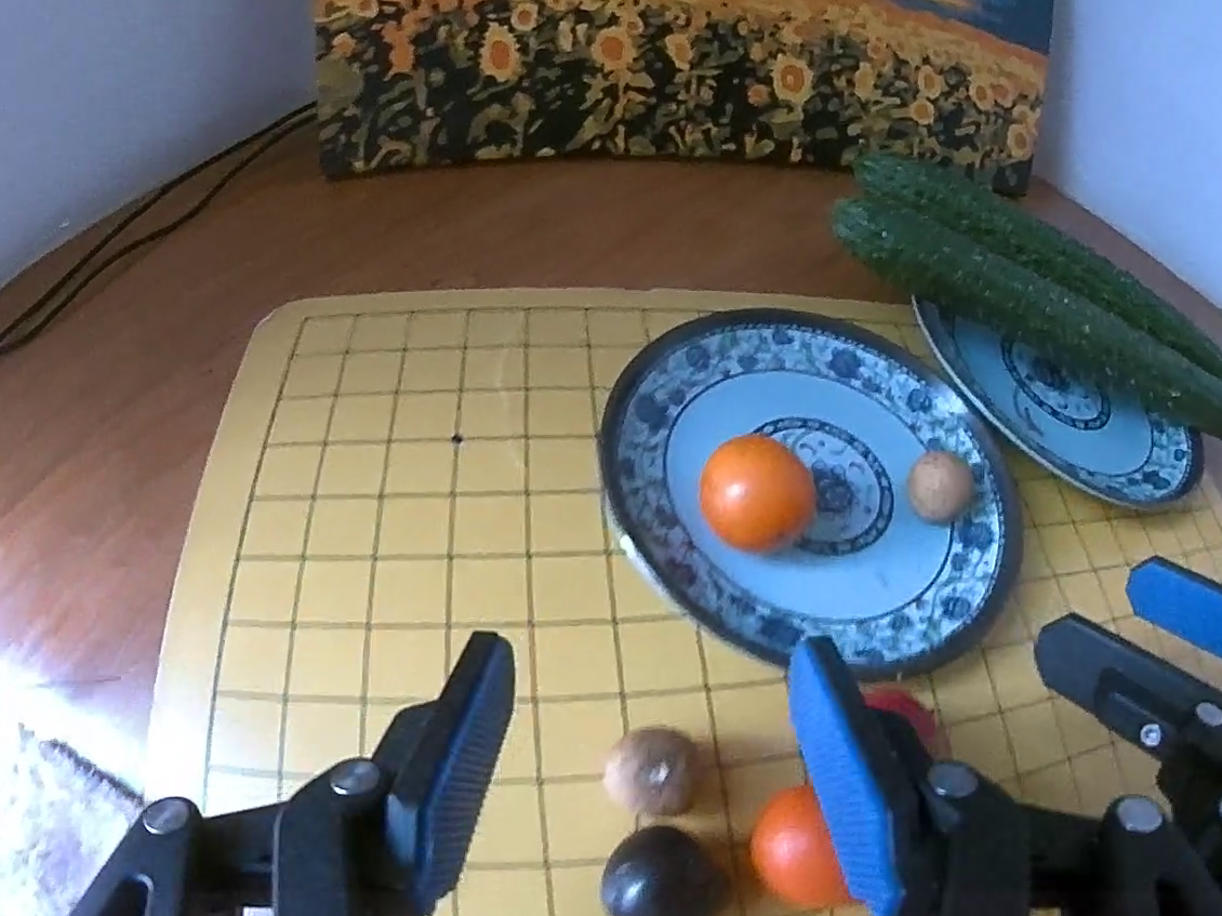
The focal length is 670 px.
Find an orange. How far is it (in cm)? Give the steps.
Position in the image: (756, 489)
Edges: (713, 452), (797, 536)
Span in the image = √((797 − 713)² + (536 − 452)²) = 119 px
Real span ≈ 3.4 cm
Depth = focal length × real span ÷ span in the image = 670 × 3.4 ÷ 119 = 19.1 cm
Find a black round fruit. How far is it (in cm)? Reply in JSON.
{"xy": [660, 890], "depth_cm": 12.3}
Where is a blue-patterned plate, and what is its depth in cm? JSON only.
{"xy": [893, 587], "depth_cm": 19.9}
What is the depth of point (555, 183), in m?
0.333
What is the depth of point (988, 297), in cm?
24.4
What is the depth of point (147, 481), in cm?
19.2
